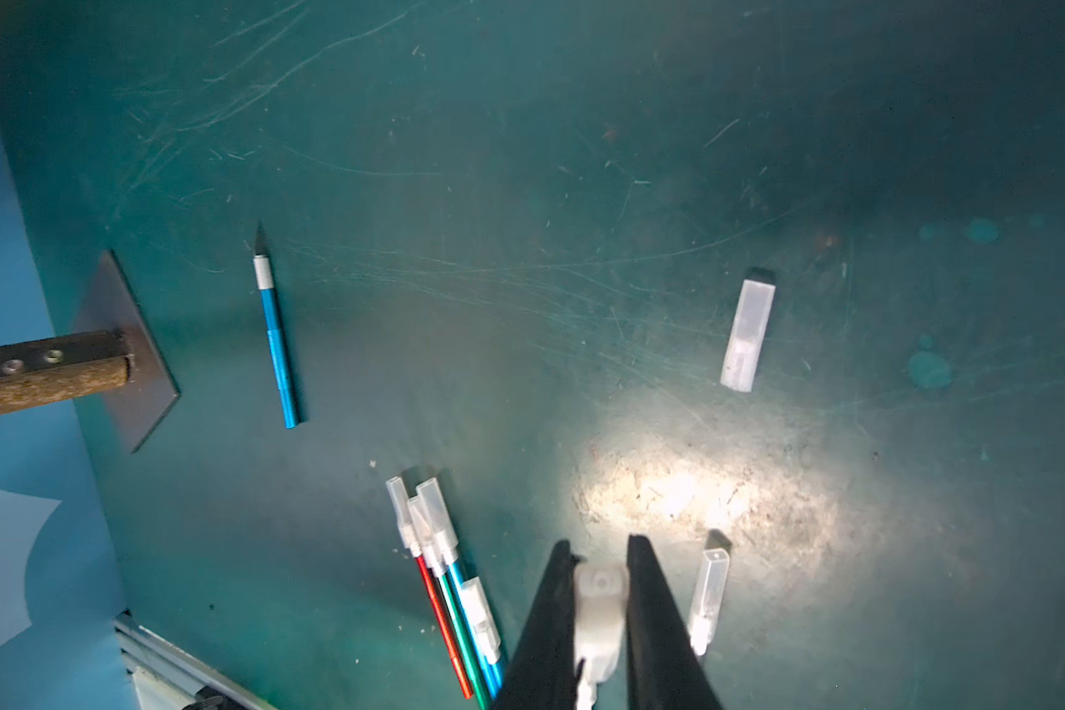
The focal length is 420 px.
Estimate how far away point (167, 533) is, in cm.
43.4
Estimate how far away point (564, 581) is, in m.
0.080
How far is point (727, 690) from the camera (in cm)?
20.3
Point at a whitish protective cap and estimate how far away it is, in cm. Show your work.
Pixel: (475, 605)
Edges: (466, 580), (494, 662)
Size in the image = √((494 - 466)² + (662 - 580)²) = 87 px
Real size ≈ 5.1 cm
Distance = focal length × real size / size in the image = 420 × 5.1 / 87 = 24.6 cm
